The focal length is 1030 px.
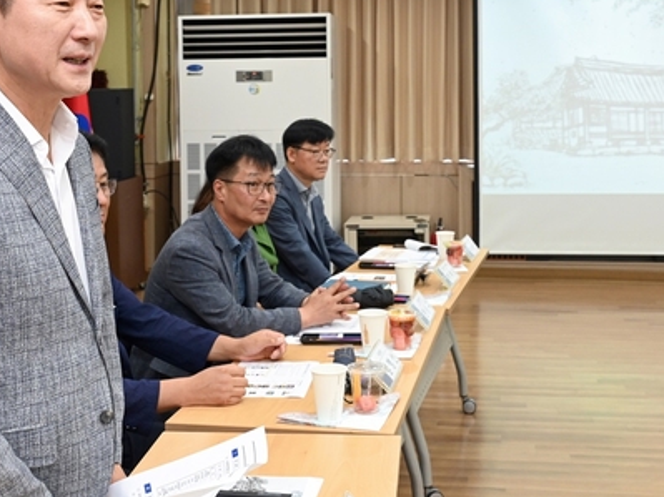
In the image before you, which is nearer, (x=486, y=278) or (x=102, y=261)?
(x=102, y=261)

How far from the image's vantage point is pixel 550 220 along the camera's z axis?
303 inches

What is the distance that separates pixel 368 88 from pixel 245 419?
18.9 feet

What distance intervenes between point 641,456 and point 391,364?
6.20ft

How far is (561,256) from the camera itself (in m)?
7.82

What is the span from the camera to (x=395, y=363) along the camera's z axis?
2582 millimetres

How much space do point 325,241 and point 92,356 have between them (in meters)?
3.75

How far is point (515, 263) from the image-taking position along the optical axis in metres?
7.86

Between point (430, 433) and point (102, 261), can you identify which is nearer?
point (102, 261)

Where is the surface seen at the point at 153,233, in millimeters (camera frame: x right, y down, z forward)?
(-1342, -114, 7803)

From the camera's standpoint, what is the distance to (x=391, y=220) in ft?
24.7

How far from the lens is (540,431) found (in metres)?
4.33

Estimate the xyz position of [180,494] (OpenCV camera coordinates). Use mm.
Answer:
(-193, 314, 1330)

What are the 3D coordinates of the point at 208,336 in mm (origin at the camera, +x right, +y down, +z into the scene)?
(-338, 242, 2844)

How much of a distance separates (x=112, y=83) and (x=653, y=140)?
4.03 meters

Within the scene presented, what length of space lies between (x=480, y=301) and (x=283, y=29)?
237cm

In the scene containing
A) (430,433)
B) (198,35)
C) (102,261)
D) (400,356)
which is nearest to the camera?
(102,261)

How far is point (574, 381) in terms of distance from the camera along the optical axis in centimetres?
503

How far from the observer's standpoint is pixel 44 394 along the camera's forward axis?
1292 millimetres

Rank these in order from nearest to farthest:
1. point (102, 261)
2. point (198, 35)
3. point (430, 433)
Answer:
point (102, 261), point (430, 433), point (198, 35)

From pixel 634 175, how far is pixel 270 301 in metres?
4.64

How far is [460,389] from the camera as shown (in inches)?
185

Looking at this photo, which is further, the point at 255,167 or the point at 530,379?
the point at 530,379
